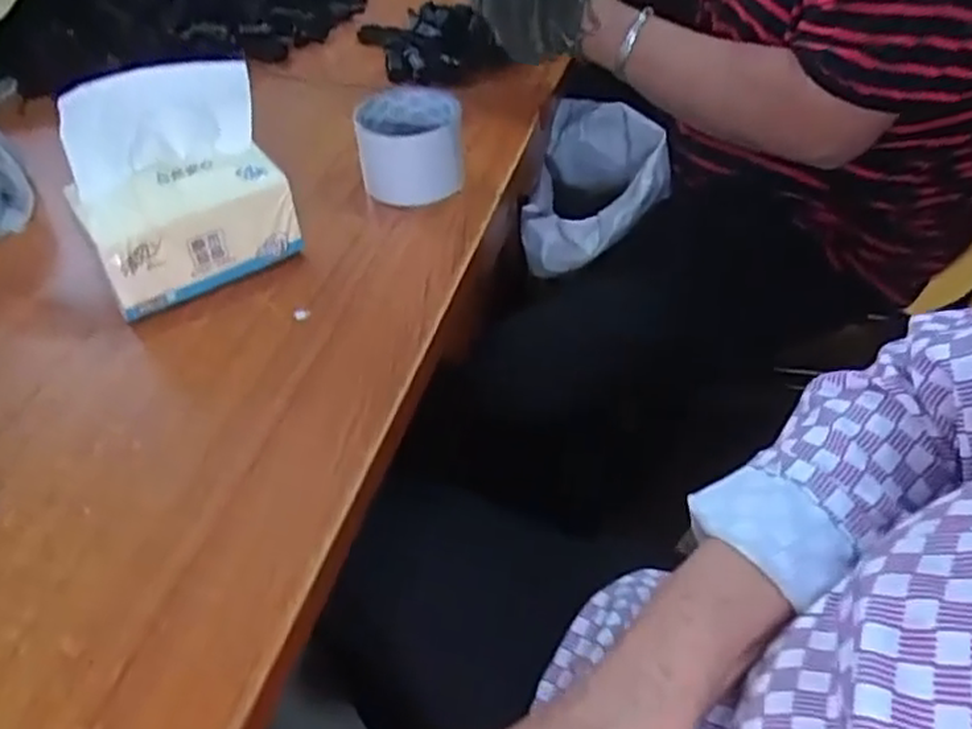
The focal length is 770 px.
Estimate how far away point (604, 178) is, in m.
0.83
